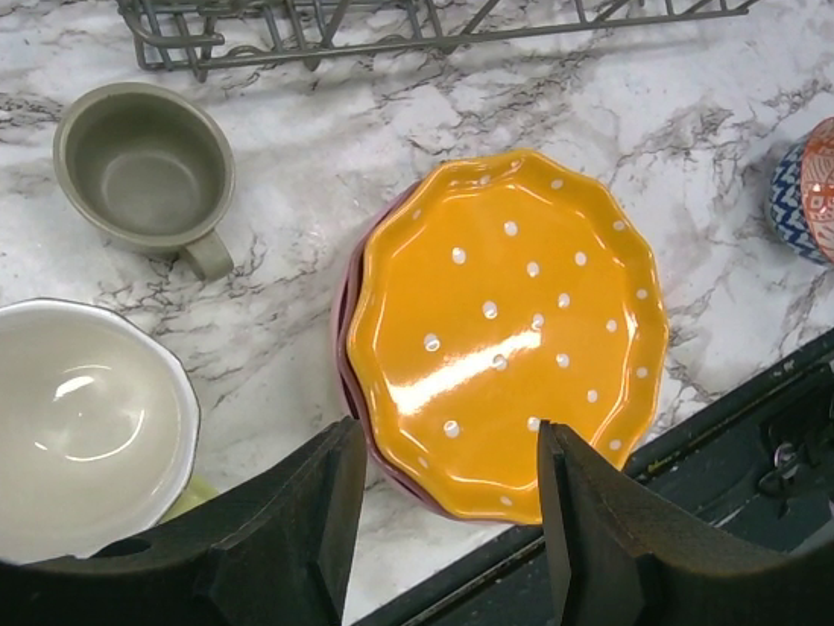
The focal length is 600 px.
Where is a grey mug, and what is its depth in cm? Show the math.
Position in the image: (143, 160)
Opposite edges: (125, 244), (186, 100)
Span in the image = √((186 - 125)² + (244 - 100)²) = 156 px
True span ≈ 6.7 cm
Depth = focal length × true span / span in the image = 600 × 6.7 / 156 = 25.8 cm
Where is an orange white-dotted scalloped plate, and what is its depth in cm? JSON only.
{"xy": [508, 315], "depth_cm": 32.6}
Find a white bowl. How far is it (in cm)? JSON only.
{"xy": [93, 407], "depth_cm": 27.6}
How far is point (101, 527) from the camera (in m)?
0.193
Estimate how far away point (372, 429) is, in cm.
27.9
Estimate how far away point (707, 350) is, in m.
0.464
